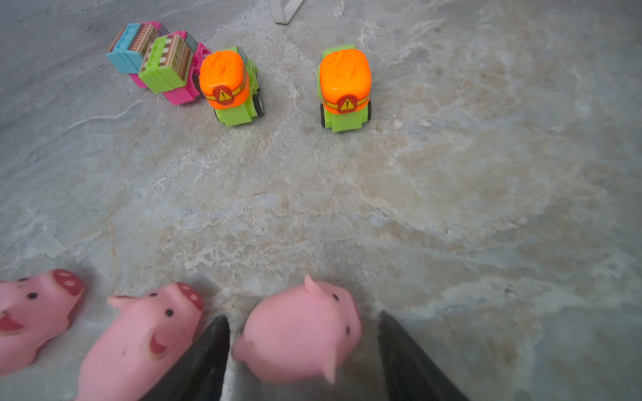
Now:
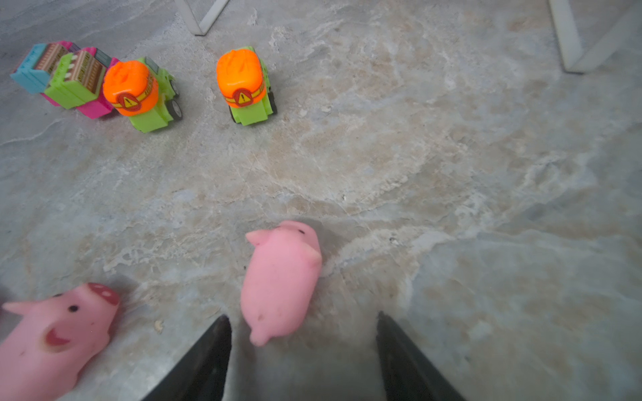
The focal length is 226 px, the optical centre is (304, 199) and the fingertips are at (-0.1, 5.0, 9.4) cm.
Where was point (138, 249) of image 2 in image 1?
[220, 251]
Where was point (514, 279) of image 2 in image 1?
out of view
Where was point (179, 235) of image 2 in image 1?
[262, 243]
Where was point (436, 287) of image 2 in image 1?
[566, 361]
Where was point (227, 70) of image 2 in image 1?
[336, 72]
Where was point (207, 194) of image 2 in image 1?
[291, 202]
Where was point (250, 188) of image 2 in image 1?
[338, 203]
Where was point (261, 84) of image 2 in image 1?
[368, 91]
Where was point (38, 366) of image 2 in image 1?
[138, 369]
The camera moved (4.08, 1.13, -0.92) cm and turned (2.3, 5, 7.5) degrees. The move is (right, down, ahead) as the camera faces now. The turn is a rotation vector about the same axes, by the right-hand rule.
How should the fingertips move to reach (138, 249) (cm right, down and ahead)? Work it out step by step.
In image 1: (220, 251)
Lens distortion: small
With the camera's turn undone = (220, 251) rotated by (-2.3, -5, -7.5) degrees = (204, 275)
Shift in x = 204 - 138 = 66 px
Pixels from centre = 204 - 304 = -100 px
Depth = (focal length * move right - pixels from centre * move ahead) / shift = (226 * 4.08 - (-100) * (-0.92)) / 66 = (922.08 - 92) / 66 = 830.08 / 66 = 12.6 cm
Right of the camera ≈ -9.2 cm
Down from the camera ≈ 2.6 cm
Offset = (right, down, depth) - fingertips = (-9.2, 2.6, 12.6) - (-0.1, 5.0, 9.4) = (-9.1, -2.4, 3.2) cm
If I closed now, would that point be between the fingertips? no
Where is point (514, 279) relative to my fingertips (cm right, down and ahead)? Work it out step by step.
In image 1: out of view, so can't triangulate
Estimated depth ≈ 10.2 cm
Right of the camera ≈ 9.6 cm
Down from the camera ≈ 3.4 cm
Offset = (right, down, depth) - fingertips = (9.6, 3.4, 10.2) - (-0.1, 5.0, 9.4) = (9.7, -1.6, 0.8) cm
If I closed now, would that point be between the fingertips? no
